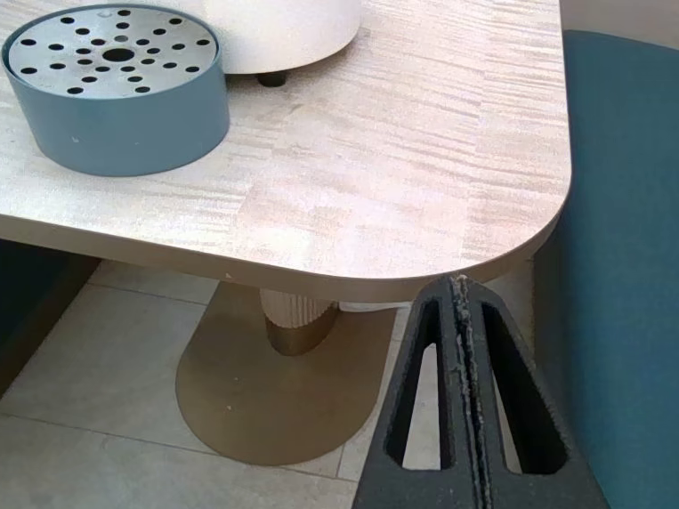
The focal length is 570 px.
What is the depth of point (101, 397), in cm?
104.0
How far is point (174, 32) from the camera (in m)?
0.359
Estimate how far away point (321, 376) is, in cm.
111.8
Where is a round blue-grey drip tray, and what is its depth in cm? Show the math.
Pixel: (118, 89)
Edge pixels: (19, 104), (223, 74)
Apparent size = √((223 − 19)² + (104 − 74)²) = 206 px
Actual size ≈ 11.3 cm
Distance from the camera = focal length × actual size ÷ apparent size = 570 × 11.3 ÷ 206 = 31.3 cm
